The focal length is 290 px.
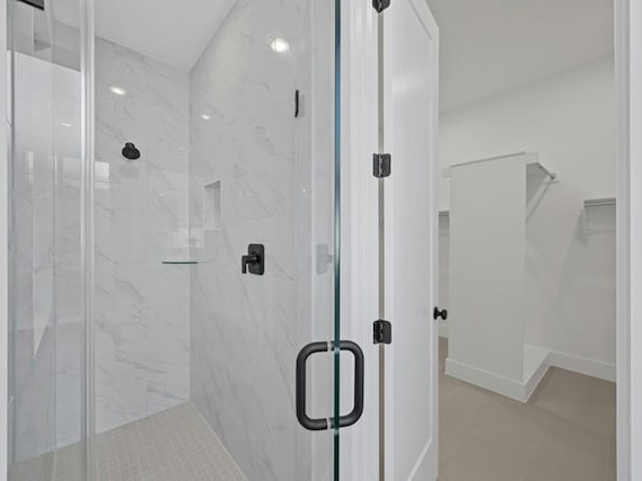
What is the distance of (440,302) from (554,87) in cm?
241

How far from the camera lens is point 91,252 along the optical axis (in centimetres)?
74

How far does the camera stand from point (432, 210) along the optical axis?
1.53 meters

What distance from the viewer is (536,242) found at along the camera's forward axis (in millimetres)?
2952

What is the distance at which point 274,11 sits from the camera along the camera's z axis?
133 centimetres

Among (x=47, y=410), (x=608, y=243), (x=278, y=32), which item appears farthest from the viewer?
(x=608, y=243)

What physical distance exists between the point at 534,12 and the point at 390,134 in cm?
189

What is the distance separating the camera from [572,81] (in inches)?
107

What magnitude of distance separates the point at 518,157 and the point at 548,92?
1120 millimetres

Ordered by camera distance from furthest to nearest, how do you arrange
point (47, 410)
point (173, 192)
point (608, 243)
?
point (608, 243)
point (173, 192)
point (47, 410)

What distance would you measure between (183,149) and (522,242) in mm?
2674

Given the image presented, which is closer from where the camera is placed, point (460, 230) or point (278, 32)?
point (278, 32)

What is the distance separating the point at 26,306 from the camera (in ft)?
1.79

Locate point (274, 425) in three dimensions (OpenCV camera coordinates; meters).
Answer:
(-0.21, 0.82, 1.30)

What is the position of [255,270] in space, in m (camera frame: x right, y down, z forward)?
(-0.32, 0.15, 1.41)

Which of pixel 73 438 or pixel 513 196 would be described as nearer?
pixel 73 438

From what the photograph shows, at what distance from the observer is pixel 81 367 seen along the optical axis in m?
0.75

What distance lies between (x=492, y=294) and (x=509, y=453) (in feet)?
3.57

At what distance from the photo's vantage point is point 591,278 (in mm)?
2660

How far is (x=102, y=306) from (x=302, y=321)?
1528 millimetres

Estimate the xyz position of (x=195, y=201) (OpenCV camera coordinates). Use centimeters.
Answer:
(-93, -29, 214)

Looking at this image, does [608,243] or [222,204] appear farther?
[608,243]

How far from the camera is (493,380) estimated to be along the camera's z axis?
238cm
